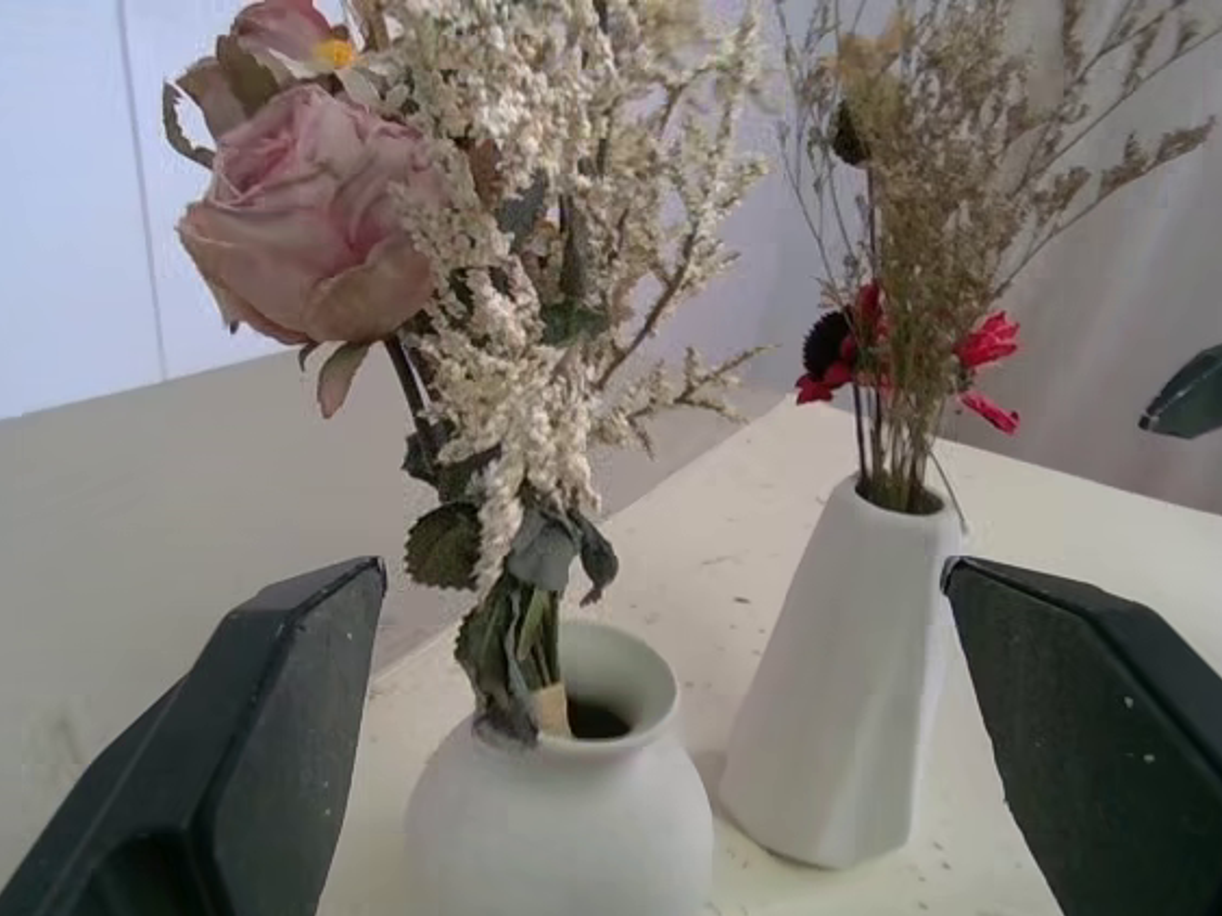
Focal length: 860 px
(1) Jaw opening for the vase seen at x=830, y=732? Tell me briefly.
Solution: For the vase seen at x=830, y=732, the width is 60 mm.
